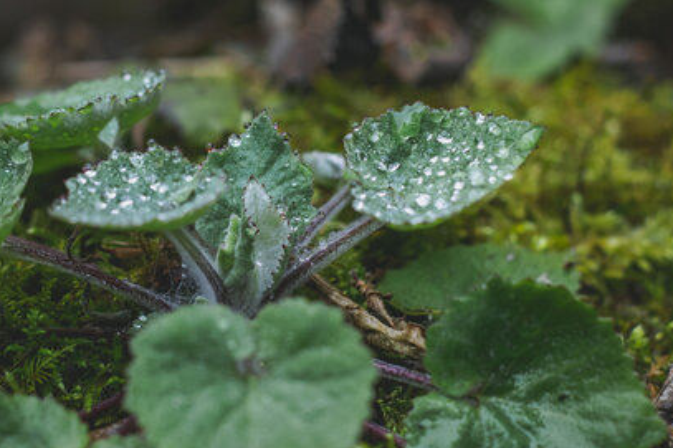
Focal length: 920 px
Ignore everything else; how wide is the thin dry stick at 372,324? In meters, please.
0.004
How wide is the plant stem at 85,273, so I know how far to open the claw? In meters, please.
0.003
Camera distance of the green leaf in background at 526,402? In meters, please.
0.156
